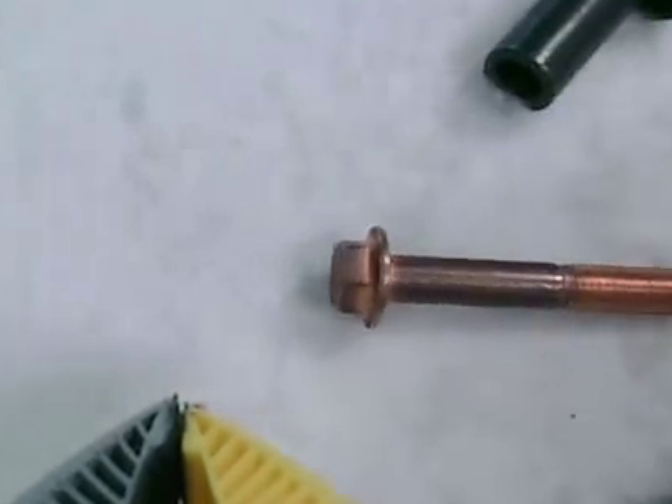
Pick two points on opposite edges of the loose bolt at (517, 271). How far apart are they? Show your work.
Real span: about 6.7 cm
Opposite edges: (330, 278), (660, 267)
Apparent span = sqrt((660 - 330)^2 + (278 - 267)^2) = 330 px
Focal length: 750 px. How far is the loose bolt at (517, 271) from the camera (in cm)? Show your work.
Depth = focal length * real span / apparent span = 750 * 6.7 / 330 = 15.2 cm
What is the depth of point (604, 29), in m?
0.162
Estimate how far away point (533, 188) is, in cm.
16.6
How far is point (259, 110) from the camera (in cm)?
17.9
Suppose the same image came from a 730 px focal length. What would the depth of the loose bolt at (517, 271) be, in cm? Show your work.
Depth = focal length * real span / apparent span = 730 * 6.7 / 330 = 14.8 cm
